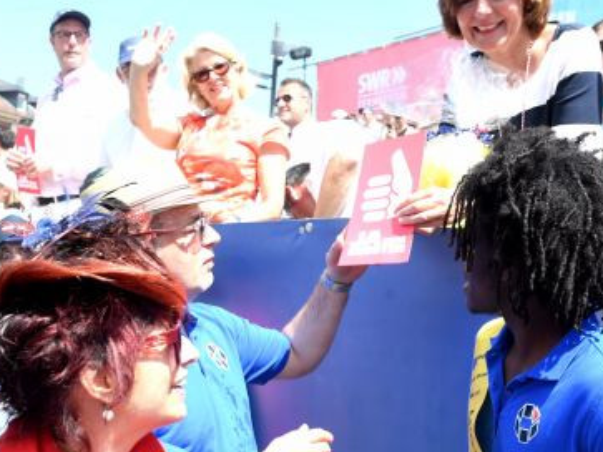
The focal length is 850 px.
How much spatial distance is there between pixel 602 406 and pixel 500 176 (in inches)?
18.6

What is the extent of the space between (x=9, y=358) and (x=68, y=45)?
3.99 meters

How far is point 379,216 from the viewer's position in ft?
7.13

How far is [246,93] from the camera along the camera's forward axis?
3708 mm

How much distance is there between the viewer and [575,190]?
1506 millimetres

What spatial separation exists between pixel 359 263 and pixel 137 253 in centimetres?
82

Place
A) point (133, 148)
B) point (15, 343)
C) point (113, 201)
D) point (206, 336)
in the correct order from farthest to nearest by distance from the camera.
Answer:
point (133, 148)
point (206, 336)
point (113, 201)
point (15, 343)

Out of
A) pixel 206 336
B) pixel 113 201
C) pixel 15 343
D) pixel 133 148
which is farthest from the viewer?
pixel 133 148

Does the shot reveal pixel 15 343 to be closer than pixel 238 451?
Yes

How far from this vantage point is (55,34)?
5.11 metres

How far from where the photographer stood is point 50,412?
1438 millimetres

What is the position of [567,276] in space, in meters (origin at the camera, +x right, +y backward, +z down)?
(0.47, -1.47, 0.09)

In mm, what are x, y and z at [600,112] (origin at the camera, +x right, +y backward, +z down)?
(794, -2240, -302)

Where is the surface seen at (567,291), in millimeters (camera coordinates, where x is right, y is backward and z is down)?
(463, -1460, 114)

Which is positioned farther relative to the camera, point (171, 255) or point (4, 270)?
point (171, 255)

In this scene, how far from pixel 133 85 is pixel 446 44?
38.3 feet

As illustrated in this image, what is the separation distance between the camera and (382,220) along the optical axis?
2163 millimetres

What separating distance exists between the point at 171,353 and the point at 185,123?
2.36 meters

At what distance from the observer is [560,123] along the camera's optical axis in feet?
7.24

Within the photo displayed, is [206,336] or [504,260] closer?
[504,260]

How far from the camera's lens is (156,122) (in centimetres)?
376

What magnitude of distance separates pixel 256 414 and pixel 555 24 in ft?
5.38

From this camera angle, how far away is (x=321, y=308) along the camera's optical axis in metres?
2.53
